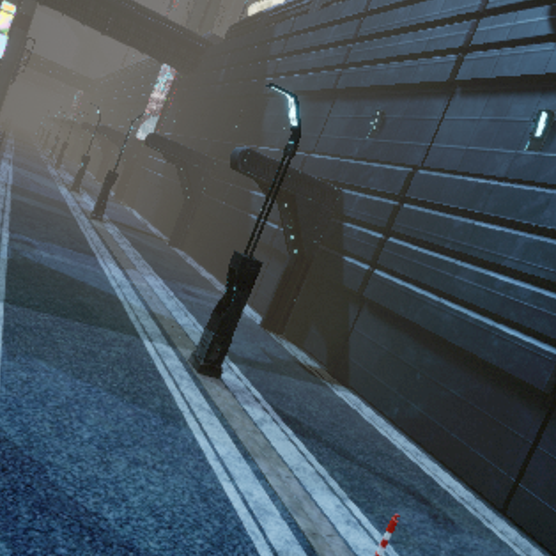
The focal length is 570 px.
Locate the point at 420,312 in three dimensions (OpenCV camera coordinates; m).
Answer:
(3.25, 0.77, 13.38)

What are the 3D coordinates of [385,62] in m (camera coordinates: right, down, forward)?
(3.34, -6.84, 18.01)

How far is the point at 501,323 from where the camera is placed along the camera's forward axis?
11.7 m

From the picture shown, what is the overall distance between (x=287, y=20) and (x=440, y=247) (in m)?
18.1

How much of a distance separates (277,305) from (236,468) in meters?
10.2

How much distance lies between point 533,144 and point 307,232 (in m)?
7.01

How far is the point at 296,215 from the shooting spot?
17.2 meters

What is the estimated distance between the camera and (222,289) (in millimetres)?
22075

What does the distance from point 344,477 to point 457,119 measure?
31.4 ft

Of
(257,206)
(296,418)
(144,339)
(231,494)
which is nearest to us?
(231,494)

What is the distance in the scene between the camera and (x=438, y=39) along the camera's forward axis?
622 inches

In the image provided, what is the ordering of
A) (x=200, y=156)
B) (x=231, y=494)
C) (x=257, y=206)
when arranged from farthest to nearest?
(x=200, y=156) > (x=257, y=206) > (x=231, y=494)

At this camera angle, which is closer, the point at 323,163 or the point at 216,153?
the point at 323,163

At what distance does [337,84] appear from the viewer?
20109 mm

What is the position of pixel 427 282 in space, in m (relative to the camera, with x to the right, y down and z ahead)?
(3.44, 0.08, 13.47)

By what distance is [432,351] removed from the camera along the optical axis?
13.0 metres

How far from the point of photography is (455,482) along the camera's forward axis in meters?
11.3

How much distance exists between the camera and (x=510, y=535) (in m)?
9.82

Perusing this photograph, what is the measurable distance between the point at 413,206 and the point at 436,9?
19.9 feet

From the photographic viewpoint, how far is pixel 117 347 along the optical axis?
35.0 ft

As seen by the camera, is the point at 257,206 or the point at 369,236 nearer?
the point at 369,236

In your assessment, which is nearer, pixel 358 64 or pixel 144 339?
pixel 144 339

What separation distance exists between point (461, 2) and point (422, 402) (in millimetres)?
10633
